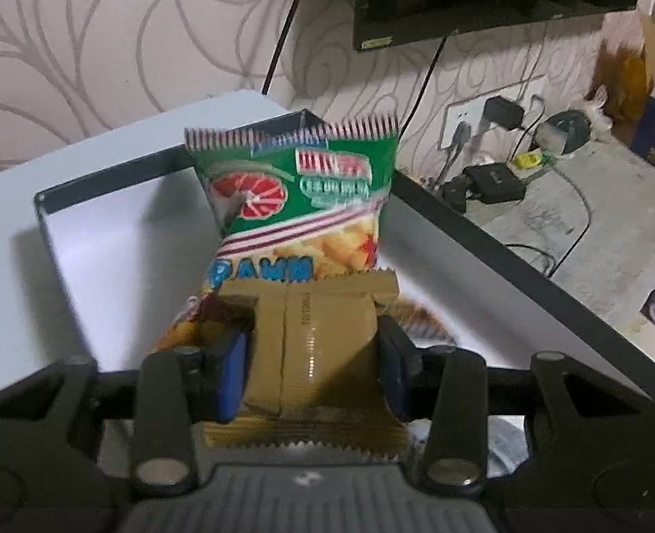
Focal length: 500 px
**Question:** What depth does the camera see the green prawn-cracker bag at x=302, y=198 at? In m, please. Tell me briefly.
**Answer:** The green prawn-cracker bag at x=302, y=198 lies at roughly 0.180 m from the camera.

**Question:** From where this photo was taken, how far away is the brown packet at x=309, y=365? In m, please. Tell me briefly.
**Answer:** The distance from the camera to the brown packet at x=309, y=365 is 0.129 m.

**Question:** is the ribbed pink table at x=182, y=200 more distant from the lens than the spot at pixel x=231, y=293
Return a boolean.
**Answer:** I can't tell, because I don't see any ribbed pink table.

